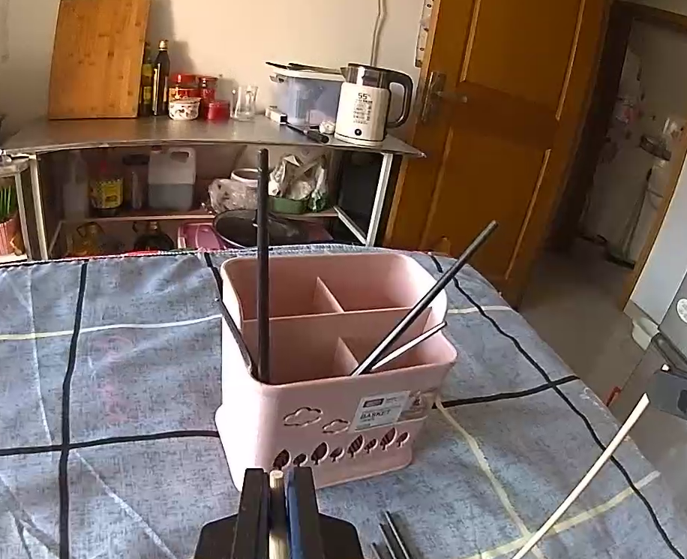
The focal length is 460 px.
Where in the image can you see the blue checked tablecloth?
(25, 408)

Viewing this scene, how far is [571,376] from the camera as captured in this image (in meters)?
0.506

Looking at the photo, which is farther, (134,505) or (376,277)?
(376,277)

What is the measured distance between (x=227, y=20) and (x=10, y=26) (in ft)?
2.470

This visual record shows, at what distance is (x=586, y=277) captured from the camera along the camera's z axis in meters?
2.993

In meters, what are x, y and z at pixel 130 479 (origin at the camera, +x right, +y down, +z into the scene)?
(-0.151, 0.140, 0.281)

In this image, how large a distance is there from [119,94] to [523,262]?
1756 millimetres

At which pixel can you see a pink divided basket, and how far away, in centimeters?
[362,393], 28.1 centimeters

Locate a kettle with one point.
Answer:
[370,108]

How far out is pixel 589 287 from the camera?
2.829 m

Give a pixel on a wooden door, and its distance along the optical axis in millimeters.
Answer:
[512,63], 1463 millimeters

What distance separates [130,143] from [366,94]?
0.657m

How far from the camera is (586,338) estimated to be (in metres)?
2.195

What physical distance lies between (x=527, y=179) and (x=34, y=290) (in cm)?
177.3

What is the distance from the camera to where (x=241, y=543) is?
0.079 meters

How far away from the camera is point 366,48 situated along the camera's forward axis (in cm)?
162.7

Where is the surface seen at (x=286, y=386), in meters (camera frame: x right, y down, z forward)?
(-0.032, 0.060, 0.252)

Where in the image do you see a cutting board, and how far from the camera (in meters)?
[100,55], 1.233 meters

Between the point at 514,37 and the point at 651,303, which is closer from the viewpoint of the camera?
the point at 514,37

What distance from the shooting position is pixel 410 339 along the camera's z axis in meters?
0.338

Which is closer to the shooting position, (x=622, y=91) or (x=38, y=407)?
(x=38, y=407)

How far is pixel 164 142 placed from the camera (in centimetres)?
111.7
